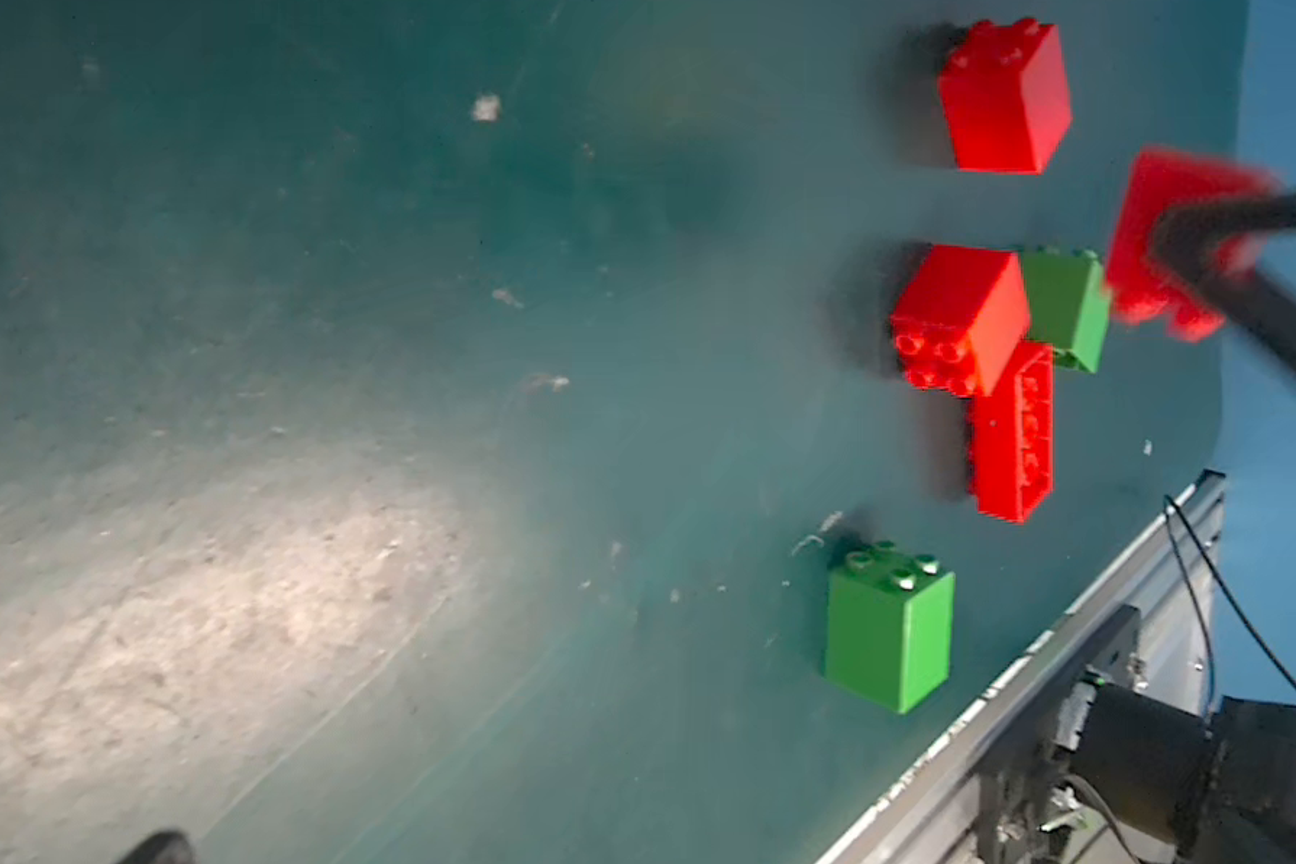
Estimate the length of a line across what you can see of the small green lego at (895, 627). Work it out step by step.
Physical size ~ 4.1 cm
Endpoints: (829, 624), (950, 631)
Apparent size = sqrt((950 - 829)**2 + (631 - 624)**2) = 121 px
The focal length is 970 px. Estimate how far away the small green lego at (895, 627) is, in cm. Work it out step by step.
Distance = focal length * physical size / apparent size = 970 * 4.1 / 121 = 32.9 cm
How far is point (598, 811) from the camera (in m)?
0.263
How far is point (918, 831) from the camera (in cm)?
41.9
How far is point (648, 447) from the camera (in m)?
0.257
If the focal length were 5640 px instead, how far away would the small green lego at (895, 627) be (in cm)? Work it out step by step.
Distance = focal length * physical size / apparent size = 5640 * 4.1 / 121 = 191.1 cm
